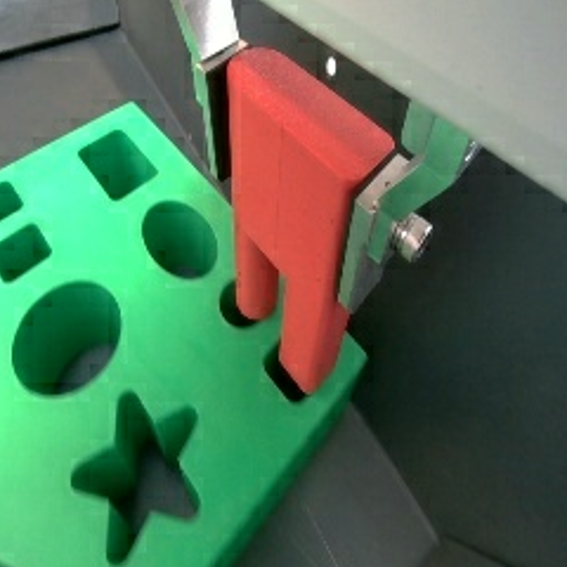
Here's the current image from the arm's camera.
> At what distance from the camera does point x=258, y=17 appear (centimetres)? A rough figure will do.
24 centimetres.
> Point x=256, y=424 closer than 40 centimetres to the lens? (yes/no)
Yes.
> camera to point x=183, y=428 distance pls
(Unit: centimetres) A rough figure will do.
18 centimetres.
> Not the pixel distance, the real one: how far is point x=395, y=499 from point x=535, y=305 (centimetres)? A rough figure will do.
11 centimetres.
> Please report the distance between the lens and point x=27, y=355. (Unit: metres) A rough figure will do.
0.19 metres.
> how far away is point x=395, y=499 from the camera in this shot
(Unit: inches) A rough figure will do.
8 inches.
